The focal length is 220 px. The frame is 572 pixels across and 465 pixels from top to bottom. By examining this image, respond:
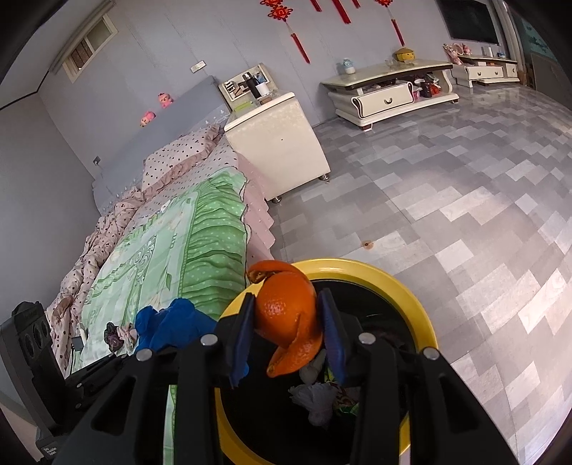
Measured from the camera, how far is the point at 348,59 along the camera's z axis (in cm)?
153.5

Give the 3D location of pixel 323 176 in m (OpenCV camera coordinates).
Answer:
(0.247, -0.436, 1.377)

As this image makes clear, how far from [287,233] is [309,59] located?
1.898m

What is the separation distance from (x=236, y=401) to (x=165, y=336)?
0.172 m

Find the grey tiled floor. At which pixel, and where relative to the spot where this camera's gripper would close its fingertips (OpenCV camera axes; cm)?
(447, 200), offset (78.2, -24.5, 71.1)

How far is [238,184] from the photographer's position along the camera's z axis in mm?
827

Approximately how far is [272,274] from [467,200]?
1.120 meters

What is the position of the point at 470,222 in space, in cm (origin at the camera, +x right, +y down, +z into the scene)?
(81.0, -9.3, 70.7)

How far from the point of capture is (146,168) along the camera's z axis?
5.249 ft

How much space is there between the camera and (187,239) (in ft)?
1.758

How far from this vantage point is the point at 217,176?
2.685 feet

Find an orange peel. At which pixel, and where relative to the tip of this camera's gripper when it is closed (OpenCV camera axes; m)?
(286, 318), offset (-0.001, 0.000, -0.025)

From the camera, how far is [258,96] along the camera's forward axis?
60.46 inches

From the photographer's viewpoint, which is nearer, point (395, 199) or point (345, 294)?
point (345, 294)

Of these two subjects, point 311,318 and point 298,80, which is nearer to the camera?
point 311,318

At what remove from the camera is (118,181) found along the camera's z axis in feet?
6.092

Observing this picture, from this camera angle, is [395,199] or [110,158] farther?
[110,158]

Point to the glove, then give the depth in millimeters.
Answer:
(168, 326), 145 millimeters

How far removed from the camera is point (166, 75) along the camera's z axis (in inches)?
59.73

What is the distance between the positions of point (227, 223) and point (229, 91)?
1.763m
